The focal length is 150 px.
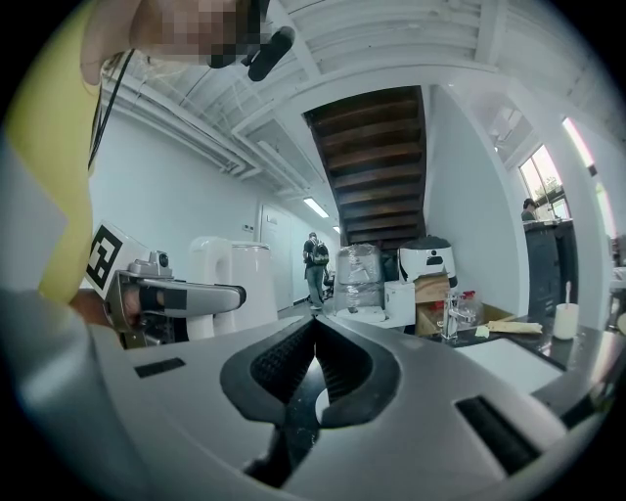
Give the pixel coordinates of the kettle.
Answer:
(254, 269)

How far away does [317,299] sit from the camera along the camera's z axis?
280.9 centimetres

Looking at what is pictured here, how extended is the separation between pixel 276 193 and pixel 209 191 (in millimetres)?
1401

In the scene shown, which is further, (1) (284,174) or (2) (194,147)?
(1) (284,174)

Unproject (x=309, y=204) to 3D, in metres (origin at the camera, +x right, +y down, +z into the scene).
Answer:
(-0.123, -1.017, 3.312)

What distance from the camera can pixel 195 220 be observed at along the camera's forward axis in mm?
1523

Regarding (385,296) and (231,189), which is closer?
(385,296)

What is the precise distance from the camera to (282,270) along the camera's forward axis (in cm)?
299.6

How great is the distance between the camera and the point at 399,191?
184.1cm

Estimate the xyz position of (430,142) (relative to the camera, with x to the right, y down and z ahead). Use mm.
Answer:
(1411, -1291, 1292)

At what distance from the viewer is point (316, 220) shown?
4.587 meters

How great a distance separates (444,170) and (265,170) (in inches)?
100.88

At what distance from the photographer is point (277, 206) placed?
3004 mm

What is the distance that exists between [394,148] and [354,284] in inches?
66.30

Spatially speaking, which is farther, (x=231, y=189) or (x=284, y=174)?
(x=284, y=174)

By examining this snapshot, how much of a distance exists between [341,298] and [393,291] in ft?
2.190

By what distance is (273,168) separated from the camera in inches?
88.95

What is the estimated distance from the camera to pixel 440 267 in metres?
1.144
